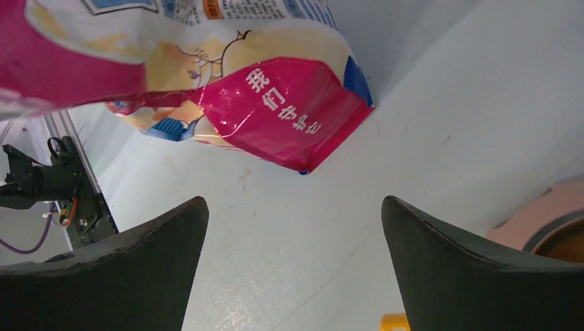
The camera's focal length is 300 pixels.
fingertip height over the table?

To bring its tips level with the table, the hand must descend 186 millimetres.

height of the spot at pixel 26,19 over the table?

The spot at pixel 26,19 is 265 millimetres above the table.

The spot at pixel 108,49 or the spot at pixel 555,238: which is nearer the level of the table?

The one that's lower is the spot at pixel 555,238.

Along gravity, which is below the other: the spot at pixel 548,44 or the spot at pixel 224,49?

The one that's lower is the spot at pixel 548,44.

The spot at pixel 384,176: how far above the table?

The spot at pixel 384,176 is 0 millimetres above the table.

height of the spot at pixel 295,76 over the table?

Measured up from the table, the spot at pixel 295,76 is at 139 millimetres.

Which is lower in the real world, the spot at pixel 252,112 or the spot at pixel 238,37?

Of the spot at pixel 252,112 and the spot at pixel 238,37, the spot at pixel 252,112 is lower.

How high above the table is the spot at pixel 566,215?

Measured up from the table, the spot at pixel 566,215 is at 51 millimetres.

